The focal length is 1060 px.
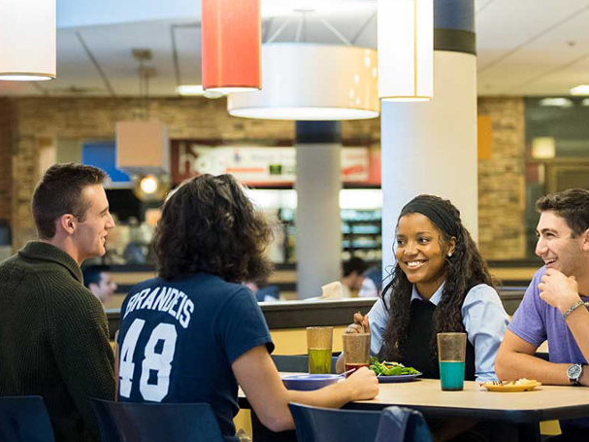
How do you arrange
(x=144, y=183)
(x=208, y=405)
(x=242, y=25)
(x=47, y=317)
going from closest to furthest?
(x=208, y=405)
(x=47, y=317)
(x=242, y=25)
(x=144, y=183)

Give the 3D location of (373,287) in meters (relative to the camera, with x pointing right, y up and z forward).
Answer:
(0.55, -0.46, 7.44)

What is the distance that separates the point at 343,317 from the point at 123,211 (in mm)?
9455

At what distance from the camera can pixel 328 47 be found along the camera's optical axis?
17.6ft

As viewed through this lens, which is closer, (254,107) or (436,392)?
(436,392)

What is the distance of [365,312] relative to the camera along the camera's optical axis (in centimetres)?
549

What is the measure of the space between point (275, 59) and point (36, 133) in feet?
29.0

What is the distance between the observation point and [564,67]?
11.1m

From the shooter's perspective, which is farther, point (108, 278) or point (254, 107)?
point (108, 278)

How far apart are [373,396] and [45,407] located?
836 mm

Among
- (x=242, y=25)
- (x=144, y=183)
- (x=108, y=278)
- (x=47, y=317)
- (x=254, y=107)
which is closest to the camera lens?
(x=47, y=317)

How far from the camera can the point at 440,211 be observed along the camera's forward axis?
3571mm

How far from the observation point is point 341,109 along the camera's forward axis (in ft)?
18.1

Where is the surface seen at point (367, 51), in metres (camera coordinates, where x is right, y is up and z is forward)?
(0.38, 0.89, 5.55)

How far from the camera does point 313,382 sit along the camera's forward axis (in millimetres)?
2849

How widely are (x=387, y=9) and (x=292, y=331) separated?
6.04 feet

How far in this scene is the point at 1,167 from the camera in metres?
13.7

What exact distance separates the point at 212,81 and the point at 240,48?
6.0 inches

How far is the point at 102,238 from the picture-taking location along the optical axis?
3.30 m

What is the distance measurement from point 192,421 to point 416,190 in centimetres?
320

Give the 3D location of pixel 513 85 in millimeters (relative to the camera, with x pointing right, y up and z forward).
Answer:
(2606, 1603, 12545)

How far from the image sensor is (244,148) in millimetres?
14143

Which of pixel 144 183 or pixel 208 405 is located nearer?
pixel 208 405
